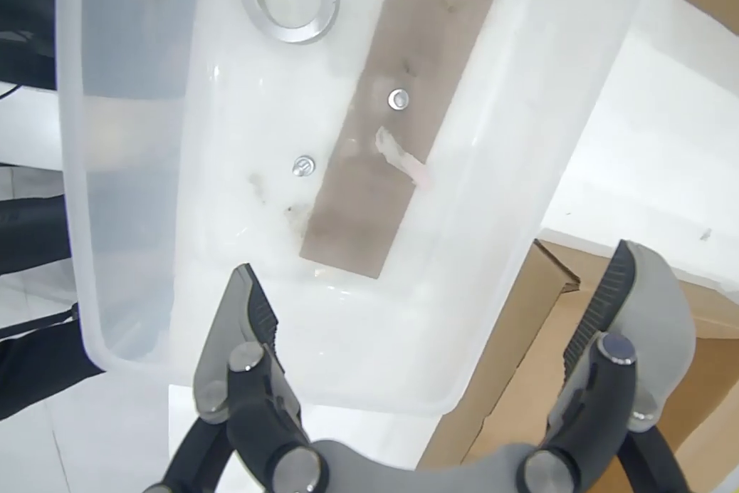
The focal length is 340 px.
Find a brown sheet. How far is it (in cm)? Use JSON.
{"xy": [436, 13], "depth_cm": 19.6}
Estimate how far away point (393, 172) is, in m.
0.23
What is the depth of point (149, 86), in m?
0.17
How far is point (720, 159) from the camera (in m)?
0.26
